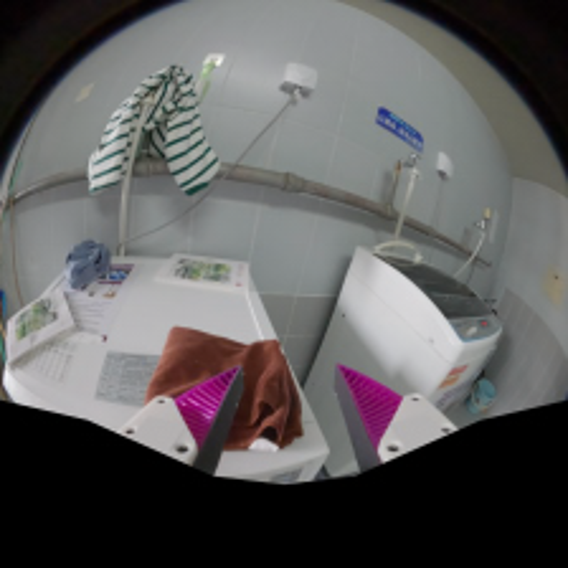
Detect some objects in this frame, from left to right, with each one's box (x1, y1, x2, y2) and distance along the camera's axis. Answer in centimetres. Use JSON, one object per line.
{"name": "gray pipe", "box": [13, 157, 472, 256], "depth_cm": 41.6}
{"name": "brown cloth", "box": [145, 327, 304, 449], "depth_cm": 22.2}
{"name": "white washing machine", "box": [304, 246, 502, 477], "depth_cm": 46.5}
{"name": "white hose", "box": [373, 241, 423, 264], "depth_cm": 76.7}
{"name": "blue wall sign", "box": [375, 106, 423, 152], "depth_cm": 62.2}
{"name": "white electrical socket", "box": [436, 152, 454, 180], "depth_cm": 75.7}

